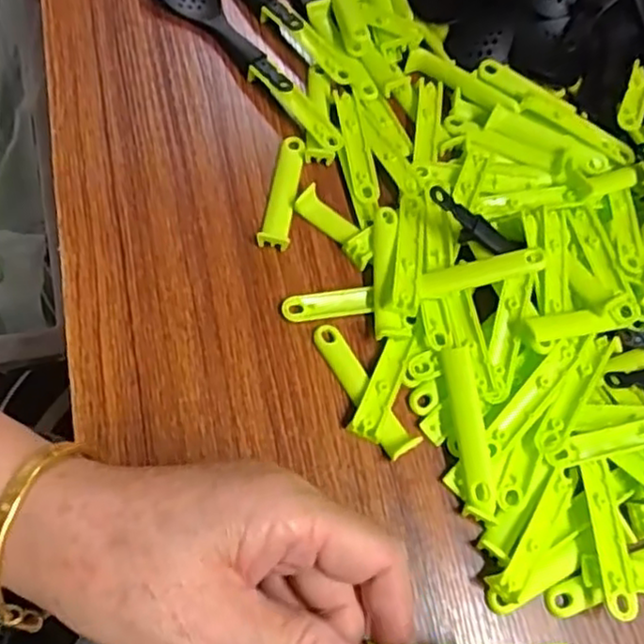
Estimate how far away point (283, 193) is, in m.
0.367
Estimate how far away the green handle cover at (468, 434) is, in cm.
32.5
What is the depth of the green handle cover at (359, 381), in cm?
33.3
